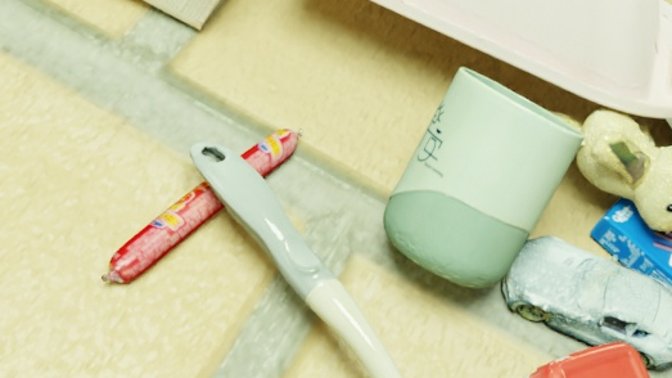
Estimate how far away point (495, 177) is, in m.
0.648
